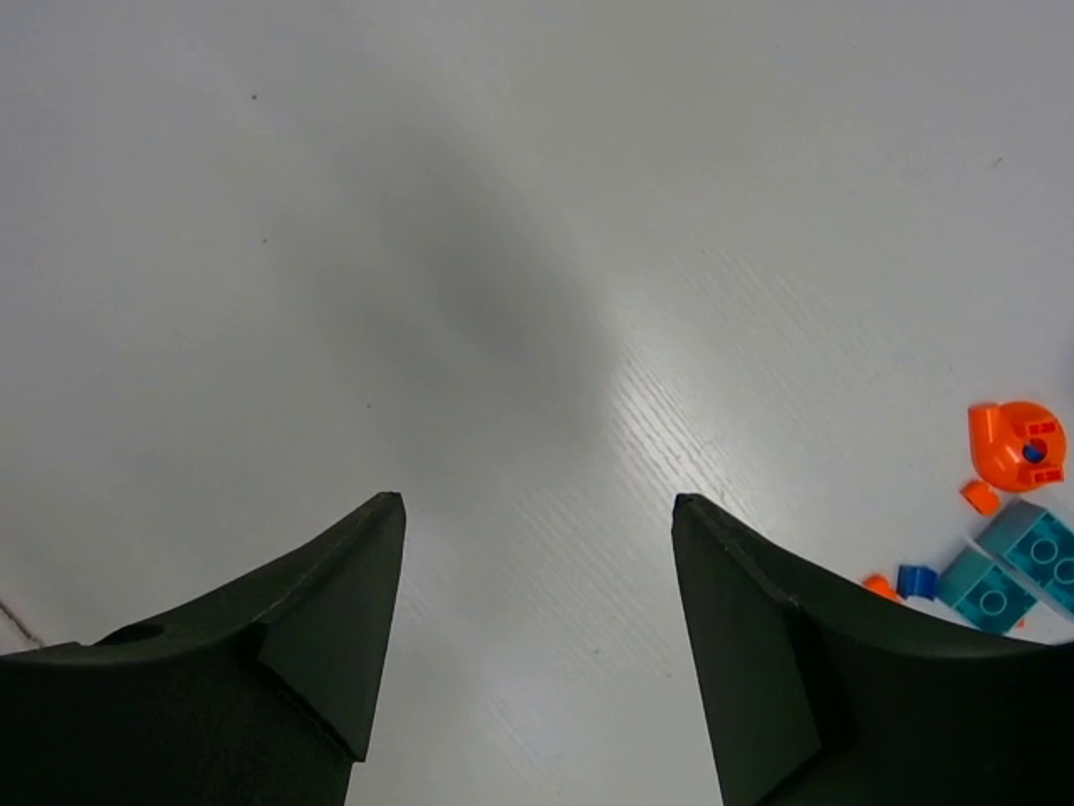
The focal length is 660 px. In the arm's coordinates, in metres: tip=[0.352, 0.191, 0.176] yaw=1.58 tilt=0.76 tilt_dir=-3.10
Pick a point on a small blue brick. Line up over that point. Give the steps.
Small blue brick: pixel (979, 588)
Spot straight below the gripper: (551, 417)
Gap right in the image ≈ 0.215 m
Gap up in the image ≈ -0.085 m
Image right, in the arm's axes = (cos(yaw), sin(yaw)) = (cos(1.58), sin(1.58)) = (-0.009, 1.000)
Image up, in the arm's axes = (-sin(yaw), cos(yaw)) = (-1.000, -0.009)
Move = gap right × image right + gap up × image up = 0.215 × (-0.009, 1.000) + (-0.085) × (-1.000, -0.009) = (0.083, 0.216) m
New position = tip + move = (0.352, 0.191) + (0.083, 0.216) = (0.435, 0.407) m
Length of the move = √(0.083² + 0.216²) = 0.231 m
Lined up before moving (within 0.02 m)? 0.231 ≥ 0.02, so no
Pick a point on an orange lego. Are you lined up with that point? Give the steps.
Orange lego: pixel (1016, 437)
Spot straight below the gripper: (551, 417)
Gap right in the image ≈ 0.234 m
Gap up in the image ≈ -0.009 m
Image right, in the arm's axes = (cos(yaw), sin(yaw)) = (cos(1.58), sin(1.58)) = (-0.009, 1.000)
Image up, in the arm's axes = (-sin(yaw), cos(yaw)) = (-1.000, -0.009)
Move = gap right × image right + gap up × image up = 0.234 × (-0.009, 1.000) + (-0.009) × (-1.000, -0.009) = (0.007, 0.234) m
New position = tip + move = (0.352, 0.191) + (0.007, 0.234) = (0.359, 0.425) m
Length of the move = √(0.007² + 0.234²) = 0.234 m
Lined up (within 0.02 m)? 0.234 ≥ 0.02, so no
